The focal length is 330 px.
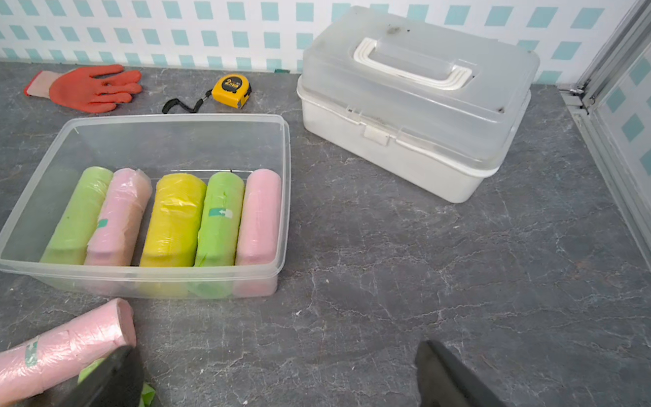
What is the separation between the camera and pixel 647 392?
366 mm

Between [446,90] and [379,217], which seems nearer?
[446,90]

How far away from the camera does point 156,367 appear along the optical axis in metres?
0.332

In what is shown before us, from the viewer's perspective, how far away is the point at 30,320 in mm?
343

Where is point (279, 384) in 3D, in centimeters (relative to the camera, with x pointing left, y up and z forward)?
(4.8, -16.7, 33.6)

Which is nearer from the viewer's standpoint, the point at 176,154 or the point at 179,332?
the point at 179,332

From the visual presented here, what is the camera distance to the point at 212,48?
609mm

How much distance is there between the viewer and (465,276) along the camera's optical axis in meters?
0.413

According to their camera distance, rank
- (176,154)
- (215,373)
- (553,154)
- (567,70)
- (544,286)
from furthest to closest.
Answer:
(567,70) → (553,154) → (176,154) → (544,286) → (215,373)

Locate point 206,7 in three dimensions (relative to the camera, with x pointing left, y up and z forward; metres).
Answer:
(0.213, 0.328, 0.549)

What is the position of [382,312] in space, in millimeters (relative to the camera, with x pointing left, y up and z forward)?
(-59, -110, 383)

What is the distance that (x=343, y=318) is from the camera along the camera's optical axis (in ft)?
1.233

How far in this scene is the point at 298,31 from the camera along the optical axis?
584mm

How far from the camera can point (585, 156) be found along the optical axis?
1.714 feet

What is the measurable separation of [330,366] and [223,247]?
15.9 centimetres

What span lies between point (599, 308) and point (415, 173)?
0.225m

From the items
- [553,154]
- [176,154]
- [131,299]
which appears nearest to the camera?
[131,299]

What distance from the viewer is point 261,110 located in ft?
1.799

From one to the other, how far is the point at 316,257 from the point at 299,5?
0.402 m

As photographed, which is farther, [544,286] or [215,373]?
[544,286]

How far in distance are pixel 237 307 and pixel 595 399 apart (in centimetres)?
35.0

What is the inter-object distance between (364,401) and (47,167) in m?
0.423

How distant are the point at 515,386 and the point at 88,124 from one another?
55.2cm
